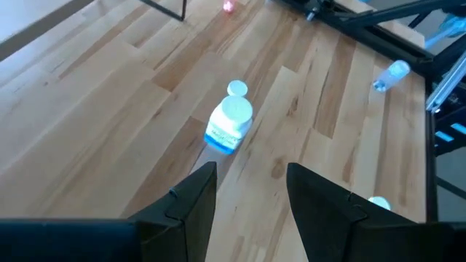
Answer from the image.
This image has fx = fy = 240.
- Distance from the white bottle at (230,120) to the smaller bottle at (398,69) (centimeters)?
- 38.0cm.
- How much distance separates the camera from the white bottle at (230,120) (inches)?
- 10.6in.
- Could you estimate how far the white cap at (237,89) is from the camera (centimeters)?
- 31.7cm.
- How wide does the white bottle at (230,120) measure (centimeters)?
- 4.8cm.
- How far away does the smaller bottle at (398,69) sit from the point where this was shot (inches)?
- 17.6in.
